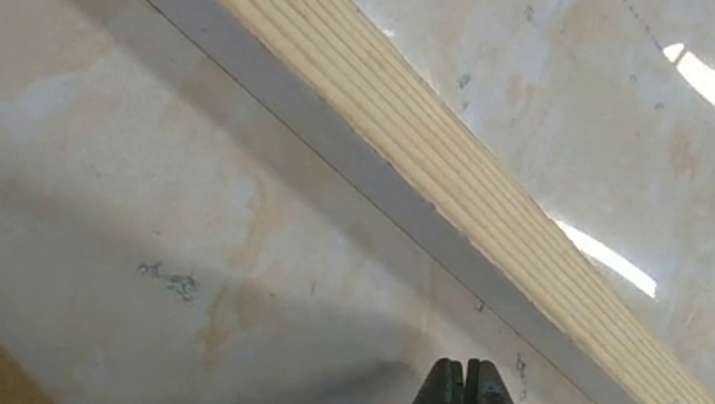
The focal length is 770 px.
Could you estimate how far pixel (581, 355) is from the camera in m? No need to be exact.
0.16
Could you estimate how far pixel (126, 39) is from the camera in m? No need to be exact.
0.12
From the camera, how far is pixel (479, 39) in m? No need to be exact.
0.15
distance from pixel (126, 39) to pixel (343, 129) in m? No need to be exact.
0.04
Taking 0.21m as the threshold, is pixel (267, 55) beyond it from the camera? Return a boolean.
False
